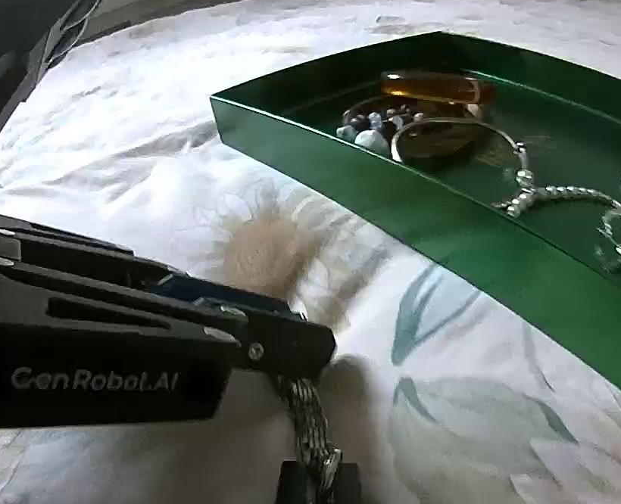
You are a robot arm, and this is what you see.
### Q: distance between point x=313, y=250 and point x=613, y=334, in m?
0.113 metres

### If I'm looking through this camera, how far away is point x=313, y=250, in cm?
18.4 centimetres

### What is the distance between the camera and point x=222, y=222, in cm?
21.2 centimetres

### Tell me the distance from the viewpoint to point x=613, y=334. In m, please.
0.112 metres

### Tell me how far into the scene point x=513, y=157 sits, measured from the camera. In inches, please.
9.1 inches

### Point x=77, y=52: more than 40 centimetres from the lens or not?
yep

